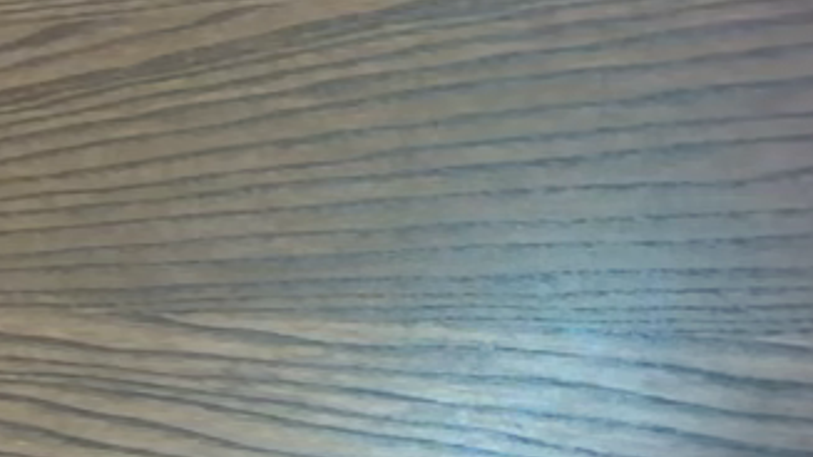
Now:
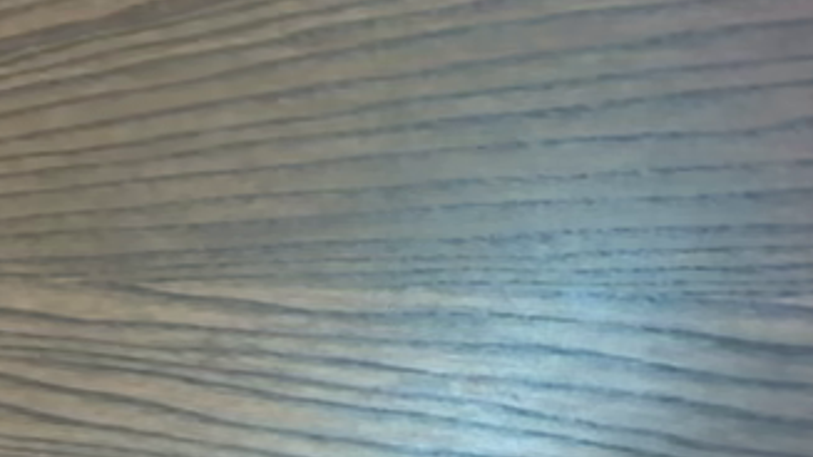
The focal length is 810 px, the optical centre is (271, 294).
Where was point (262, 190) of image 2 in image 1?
[281, 229]
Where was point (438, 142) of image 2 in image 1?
[447, 187]
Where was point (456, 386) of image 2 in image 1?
[463, 415]
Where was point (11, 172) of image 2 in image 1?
[44, 208]
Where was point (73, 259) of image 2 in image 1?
[102, 291]
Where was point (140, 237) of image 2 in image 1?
[166, 271]
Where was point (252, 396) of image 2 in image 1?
[270, 422]
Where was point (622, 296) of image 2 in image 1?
[619, 333]
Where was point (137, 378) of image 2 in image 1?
[162, 404]
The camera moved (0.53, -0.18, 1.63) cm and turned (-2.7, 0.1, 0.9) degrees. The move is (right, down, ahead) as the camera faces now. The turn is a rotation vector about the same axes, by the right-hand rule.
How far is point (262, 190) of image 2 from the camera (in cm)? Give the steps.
In image 1: (281, 229)
Lens distortion: small
Without the rotation = (281, 229) rotated by (2.7, -0.1, -0.9) degrees = (278, 190)
Disparity in x = 278 - 262 = 16 px
Pixels from centre = 278 - 271 = 7 px
Depth = (focal length · move right - pixels from centre · move ahead) / disparity = (810 · 0.53 - 7 · 1.63) / 16 = (429.3 - 11.41) / 16 = 417.89 / 16 = 26.1 cm
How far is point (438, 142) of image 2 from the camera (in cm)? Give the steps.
In image 1: (447, 187)
Lens distortion: small
Without the rotation = (447, 187) rotated by (2.7, -0.1, -0.9) degrees = (445, 145)
Disparity in x = 445 - 438 = 7 px, too small to triangulate
Depth by eye ≈ 24.1 cm
